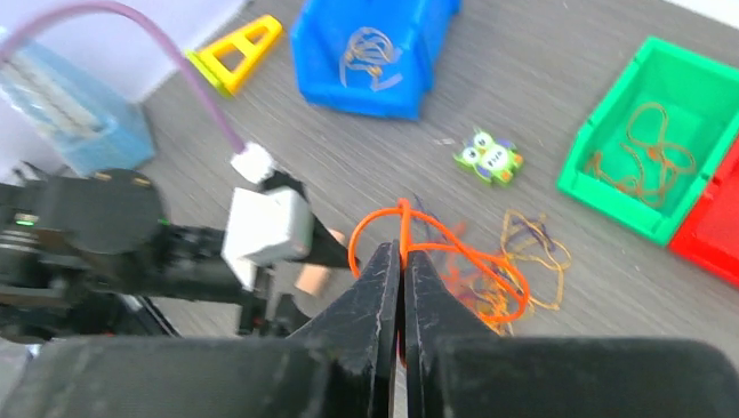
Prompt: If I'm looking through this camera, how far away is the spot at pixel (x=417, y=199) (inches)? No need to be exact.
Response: 23 inches.

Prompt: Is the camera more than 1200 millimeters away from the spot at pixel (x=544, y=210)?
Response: No.

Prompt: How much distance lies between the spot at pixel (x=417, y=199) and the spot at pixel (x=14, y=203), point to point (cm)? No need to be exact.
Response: 37 centimeters.

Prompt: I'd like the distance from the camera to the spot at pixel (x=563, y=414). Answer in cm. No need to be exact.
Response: 3 centimeters.

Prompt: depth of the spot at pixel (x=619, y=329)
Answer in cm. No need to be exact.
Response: 46 centimeters.

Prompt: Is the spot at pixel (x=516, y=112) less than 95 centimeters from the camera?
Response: Yes.

